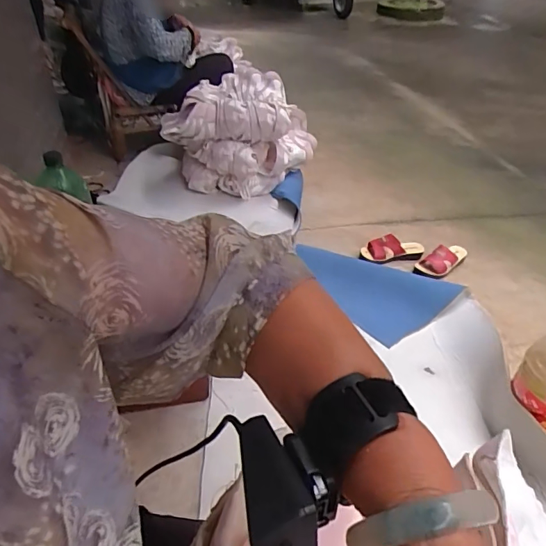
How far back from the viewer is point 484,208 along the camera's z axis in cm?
189.2

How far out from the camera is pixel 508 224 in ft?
5.90

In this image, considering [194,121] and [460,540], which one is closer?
[460,540]

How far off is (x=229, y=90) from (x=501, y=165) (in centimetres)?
133.3

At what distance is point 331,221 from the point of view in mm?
1850

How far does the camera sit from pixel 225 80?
1.81 metres

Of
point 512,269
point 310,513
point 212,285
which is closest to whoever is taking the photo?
point 310,513

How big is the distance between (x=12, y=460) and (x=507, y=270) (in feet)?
5.39

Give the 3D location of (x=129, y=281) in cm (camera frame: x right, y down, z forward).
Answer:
(-7.3, 0.4, 23.4)

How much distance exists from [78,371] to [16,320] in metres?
0.04

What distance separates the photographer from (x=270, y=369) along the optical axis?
0.851 ft

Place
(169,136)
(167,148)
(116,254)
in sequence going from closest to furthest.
1. (116,254)
2. (169,136)
3. (167,148)

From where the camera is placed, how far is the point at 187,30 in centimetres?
183.0

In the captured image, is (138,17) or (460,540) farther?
(138,17)

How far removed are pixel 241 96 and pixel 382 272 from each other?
0.88 metres

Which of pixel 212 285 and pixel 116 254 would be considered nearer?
pixel 116 254

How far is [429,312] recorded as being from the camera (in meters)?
1.40

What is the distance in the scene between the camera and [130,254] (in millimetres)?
243

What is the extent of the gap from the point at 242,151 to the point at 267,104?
0.616 feet

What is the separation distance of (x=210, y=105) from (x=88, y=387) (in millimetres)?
1561

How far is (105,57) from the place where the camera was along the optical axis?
1.81m

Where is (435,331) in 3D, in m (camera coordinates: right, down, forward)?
(0.462, 0.167, 1.313)

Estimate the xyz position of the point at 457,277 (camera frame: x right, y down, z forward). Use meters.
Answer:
(0.628, 0.015, 1.569)
